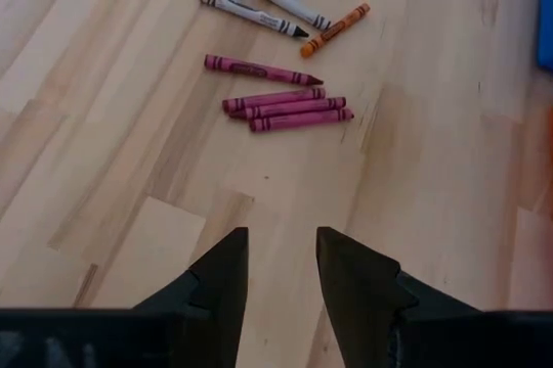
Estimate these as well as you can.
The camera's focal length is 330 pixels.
Suppose the orange crayon @ <315, 44> stays put and the magenta crayon @ <216, 62> gets nudged away from it. Seen from the camera, does the magenta crayon @ <216, 62> slide right or left? -> left
To push the magenta crayon @ <216, 62> away from the gripper, which side of it should your hand go on, left or right, as seen from the camera? -> right
